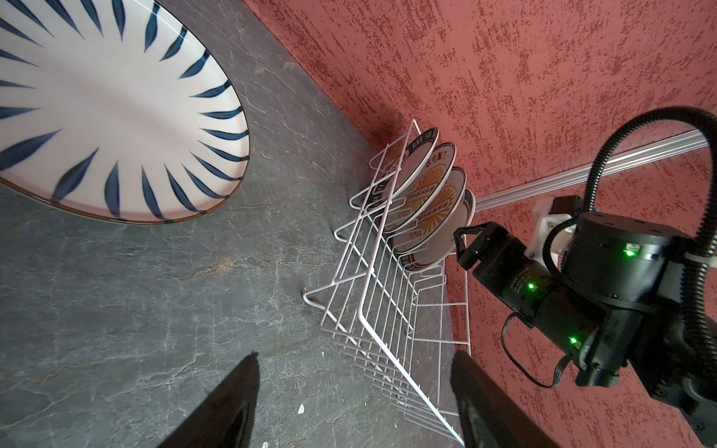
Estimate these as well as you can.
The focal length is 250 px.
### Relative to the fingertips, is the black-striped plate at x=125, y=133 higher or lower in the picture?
In the picture, the black-striped plate at x=125, y=133 appears higher than the fingertips.

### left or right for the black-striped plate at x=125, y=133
Left, I think.

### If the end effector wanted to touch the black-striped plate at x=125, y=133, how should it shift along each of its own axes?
You'd move 181 mm left, 57 mm up and 151 mm forward.

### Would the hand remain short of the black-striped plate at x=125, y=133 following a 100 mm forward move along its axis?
Yes.

